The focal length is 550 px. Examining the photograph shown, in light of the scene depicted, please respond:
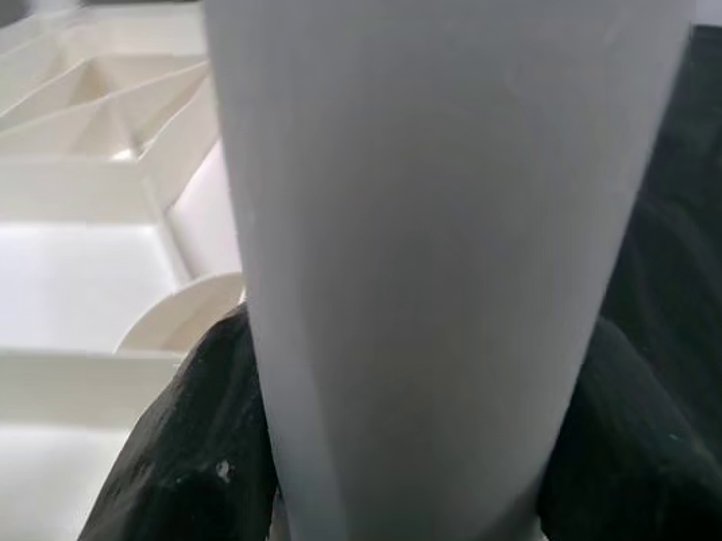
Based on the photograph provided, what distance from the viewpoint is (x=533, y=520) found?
0.226 ft

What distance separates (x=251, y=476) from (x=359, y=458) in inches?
0.49

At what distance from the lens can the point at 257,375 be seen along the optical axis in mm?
64

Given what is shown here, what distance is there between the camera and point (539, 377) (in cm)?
5.5

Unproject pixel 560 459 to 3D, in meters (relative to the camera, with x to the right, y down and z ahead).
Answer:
(0.023, 0.021, 0.063)

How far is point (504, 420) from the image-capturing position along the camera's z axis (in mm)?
56

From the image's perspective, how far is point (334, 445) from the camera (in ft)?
0.193

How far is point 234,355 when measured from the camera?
2.59 inches

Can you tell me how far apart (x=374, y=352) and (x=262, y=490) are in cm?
2.5

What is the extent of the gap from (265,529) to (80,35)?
15.53 inches

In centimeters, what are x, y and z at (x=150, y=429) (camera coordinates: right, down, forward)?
(-2.3, 1.8, 6.0)

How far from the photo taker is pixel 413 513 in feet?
0.203

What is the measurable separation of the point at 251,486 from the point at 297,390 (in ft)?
0.043

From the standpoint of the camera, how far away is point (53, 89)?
304 millimetres

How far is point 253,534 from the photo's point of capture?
6.2 centimetres

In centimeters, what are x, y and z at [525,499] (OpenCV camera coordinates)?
(1.9, 2.7, 6.5)
